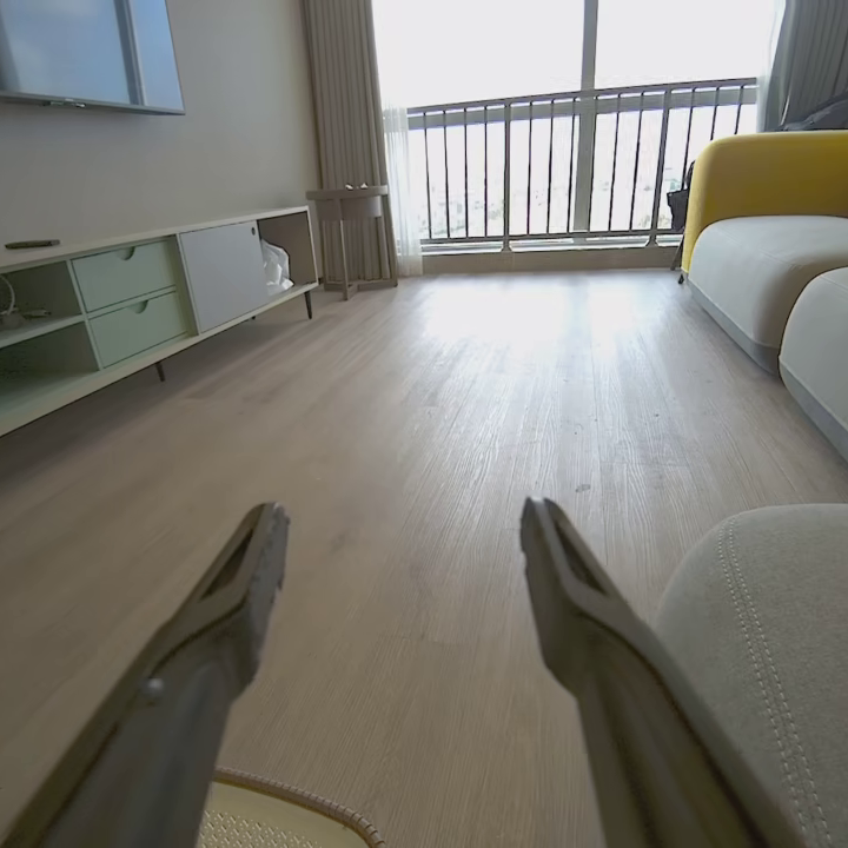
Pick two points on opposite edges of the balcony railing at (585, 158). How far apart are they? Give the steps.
True size ≈ 73.9 cm
Edges: (581, 92), (591, 238)
Apparent size = sqrt((591 - 581)^2 + (238 - 92)^2) = 146 px
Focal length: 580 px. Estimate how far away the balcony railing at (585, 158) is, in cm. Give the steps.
Depth = focal length * true size / apparent size = 580 * 73.9 / 146 = 293.6 cm
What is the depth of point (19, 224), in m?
1.629
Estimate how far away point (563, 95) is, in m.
2.995
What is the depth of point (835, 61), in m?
2.517
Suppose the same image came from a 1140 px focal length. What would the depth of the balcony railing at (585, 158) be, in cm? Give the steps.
Depth = focal length * true size / apparent size = 1140 * 73.9 / 146 = 577.0 cm
